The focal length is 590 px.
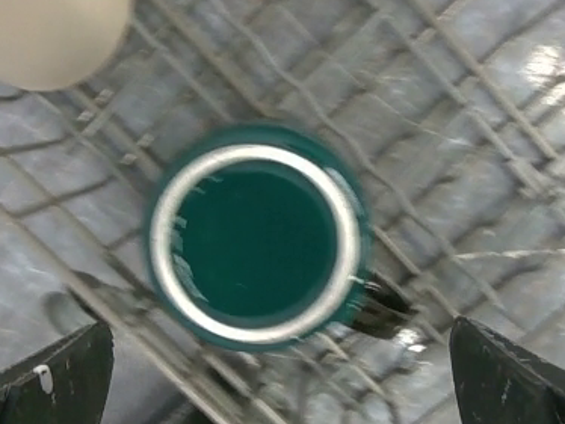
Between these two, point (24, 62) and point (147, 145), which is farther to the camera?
point (147, 145)

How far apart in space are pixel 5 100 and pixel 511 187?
0.807ft

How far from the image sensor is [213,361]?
9.84 inches

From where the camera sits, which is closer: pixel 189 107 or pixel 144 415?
pixel 189 107

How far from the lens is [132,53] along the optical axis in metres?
0.29

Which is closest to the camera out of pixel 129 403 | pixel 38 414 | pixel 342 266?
pixel 38 414

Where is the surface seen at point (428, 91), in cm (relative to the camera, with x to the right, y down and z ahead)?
(6.9, -5.7, 28.4)

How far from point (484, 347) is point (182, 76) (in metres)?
0.21

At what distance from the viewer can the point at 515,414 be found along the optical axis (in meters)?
0.10

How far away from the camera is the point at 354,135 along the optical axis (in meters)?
0.29

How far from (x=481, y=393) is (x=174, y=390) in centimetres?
23.4

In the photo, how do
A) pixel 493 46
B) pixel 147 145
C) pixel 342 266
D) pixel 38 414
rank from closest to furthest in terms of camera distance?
1. pixel 38 414
2. pixel 342 266
3. pixel 493 46
4. pixel 147 145

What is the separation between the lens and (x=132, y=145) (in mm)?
293

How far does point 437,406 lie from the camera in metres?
0.31

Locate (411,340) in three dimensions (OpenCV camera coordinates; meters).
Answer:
(0.068, 0.067, 0.305)

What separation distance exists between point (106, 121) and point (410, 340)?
0.19 meters

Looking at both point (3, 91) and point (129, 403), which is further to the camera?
point (129, 403)

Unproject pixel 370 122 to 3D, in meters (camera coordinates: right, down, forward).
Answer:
(0.043, -0.042, 0.289)

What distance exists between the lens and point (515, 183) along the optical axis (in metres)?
0.29

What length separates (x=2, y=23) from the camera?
196 millimetres

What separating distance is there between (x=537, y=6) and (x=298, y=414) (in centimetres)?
23.2

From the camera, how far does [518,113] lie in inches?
10.99

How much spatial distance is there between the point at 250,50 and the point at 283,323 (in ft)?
0.46
